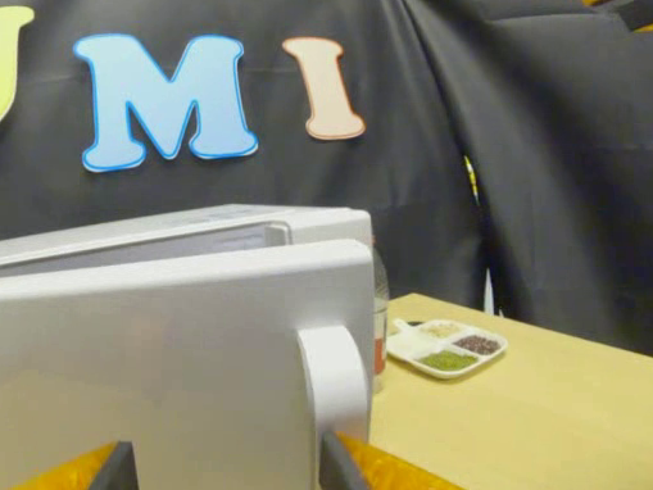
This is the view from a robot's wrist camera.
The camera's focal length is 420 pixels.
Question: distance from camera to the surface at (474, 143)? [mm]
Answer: Somewhere near 1099 mm.

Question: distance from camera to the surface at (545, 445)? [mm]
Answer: Somewhere near 378 mm.

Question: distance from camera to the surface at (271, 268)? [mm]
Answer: Somewhere near 159 mm.

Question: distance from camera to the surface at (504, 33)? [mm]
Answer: Somewhere near 950 mm.

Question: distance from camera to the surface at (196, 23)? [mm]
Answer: Somewhere near 755 mm.

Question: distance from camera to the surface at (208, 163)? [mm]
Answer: Somewhere near 758 mm.

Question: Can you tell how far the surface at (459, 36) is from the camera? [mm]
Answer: 1069 mm from the camera.

